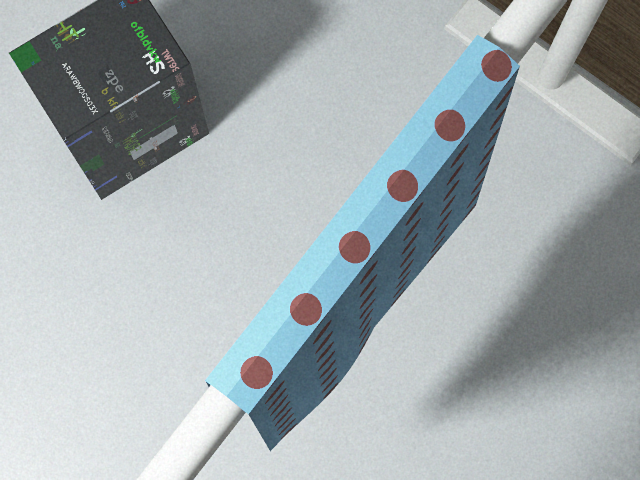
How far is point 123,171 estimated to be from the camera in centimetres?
107.3

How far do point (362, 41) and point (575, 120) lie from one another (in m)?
0.157

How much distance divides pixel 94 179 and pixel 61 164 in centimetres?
6.9

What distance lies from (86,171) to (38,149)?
10.2 cm

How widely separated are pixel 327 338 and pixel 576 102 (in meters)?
0.438

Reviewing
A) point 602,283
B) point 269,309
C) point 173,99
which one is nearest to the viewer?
point 269,309

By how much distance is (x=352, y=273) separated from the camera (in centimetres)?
66.9

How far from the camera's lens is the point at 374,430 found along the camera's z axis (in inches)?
42.42

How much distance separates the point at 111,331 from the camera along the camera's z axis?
1089 millimetres

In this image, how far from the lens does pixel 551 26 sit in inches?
73.85

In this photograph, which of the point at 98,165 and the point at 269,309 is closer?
the point at 269,309

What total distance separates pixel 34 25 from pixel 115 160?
150 millimetres

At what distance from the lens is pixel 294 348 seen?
664 millimetres

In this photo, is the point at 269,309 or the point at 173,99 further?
the point at 173,99

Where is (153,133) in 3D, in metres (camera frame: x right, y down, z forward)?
(-0.107, -0.068, 1.034)

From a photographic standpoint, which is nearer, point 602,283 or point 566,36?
point 566,36

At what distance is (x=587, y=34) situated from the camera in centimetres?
99.2

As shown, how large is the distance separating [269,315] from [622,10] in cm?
130.5

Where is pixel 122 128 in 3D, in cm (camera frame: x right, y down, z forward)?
(-12.1, -6.8, 98.6)

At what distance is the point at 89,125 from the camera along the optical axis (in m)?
0.943

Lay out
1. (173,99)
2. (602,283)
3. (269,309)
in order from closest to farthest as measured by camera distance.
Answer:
1. (269,309)
2. (173,99)
3. (602,283)

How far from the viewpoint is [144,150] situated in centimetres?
105.7

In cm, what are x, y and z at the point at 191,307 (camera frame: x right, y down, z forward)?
(-8.7, 4.6, 109.2)
